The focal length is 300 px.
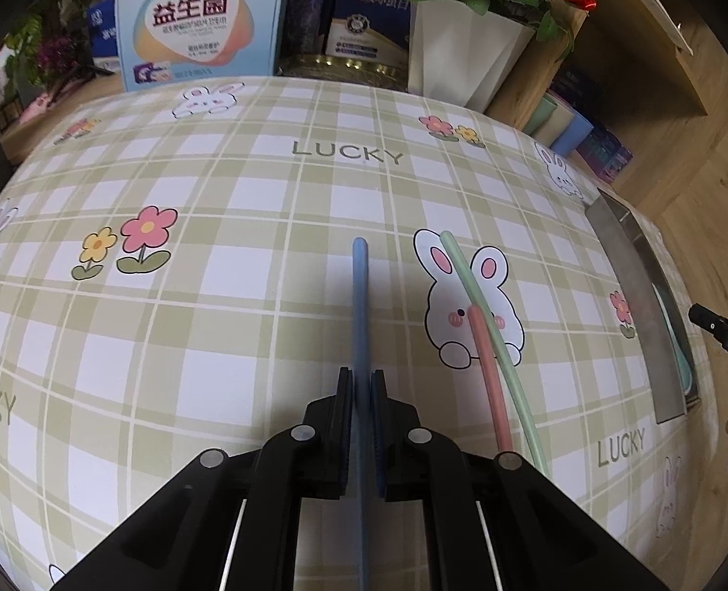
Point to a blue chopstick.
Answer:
(360, 295)

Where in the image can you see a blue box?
(198, 25)

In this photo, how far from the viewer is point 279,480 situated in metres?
0.057

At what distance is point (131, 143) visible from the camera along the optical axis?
0.595 feet

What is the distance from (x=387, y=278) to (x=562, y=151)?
1.794 feet

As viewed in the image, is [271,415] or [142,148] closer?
[271,415]

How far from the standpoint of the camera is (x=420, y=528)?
0.100 meters

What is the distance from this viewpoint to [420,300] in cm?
16.1

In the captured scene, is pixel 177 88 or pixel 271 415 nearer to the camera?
pixel 271 415

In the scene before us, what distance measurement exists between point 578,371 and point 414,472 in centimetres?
16.9

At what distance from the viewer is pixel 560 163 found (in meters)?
0.341

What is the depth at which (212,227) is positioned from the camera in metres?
0.154

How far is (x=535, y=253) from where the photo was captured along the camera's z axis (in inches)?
8.36

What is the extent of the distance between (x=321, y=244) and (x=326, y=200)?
37 millimetres

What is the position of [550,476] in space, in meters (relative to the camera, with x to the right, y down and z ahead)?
(0.109, 0.104, 0.122)

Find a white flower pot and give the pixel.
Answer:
(463, 49)

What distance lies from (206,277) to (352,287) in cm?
7.8

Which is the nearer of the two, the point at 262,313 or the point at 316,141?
the point at 262,313

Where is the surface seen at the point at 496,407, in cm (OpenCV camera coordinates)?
(7.0, 5.8, 13.6)

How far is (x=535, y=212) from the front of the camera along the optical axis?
0.246 m

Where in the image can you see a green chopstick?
[486,318]

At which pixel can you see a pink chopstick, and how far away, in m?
(487,372), 0.146 m
